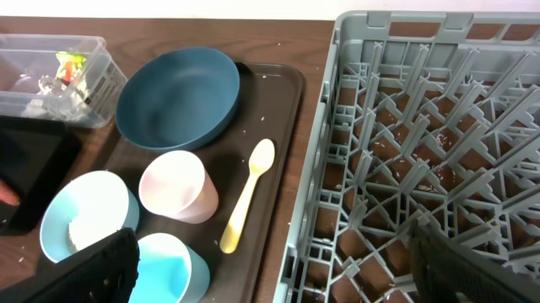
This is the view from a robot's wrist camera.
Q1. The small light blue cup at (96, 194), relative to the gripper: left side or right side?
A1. Left, I think.

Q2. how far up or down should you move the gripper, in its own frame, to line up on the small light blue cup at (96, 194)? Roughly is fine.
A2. You'd move 6 in down.

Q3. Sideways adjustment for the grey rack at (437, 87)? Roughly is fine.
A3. Should be 9 in to the right.

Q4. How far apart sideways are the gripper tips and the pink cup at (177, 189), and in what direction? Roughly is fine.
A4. It's 4 in to the left.

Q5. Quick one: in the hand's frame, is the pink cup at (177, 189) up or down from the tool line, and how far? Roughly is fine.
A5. It's 5 in down.

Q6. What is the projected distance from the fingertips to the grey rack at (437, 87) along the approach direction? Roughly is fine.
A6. Something like 13 in.

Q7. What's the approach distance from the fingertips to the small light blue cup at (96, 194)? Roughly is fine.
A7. 10 in from the fingertips.

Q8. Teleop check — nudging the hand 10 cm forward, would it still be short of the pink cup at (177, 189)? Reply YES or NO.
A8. YES.

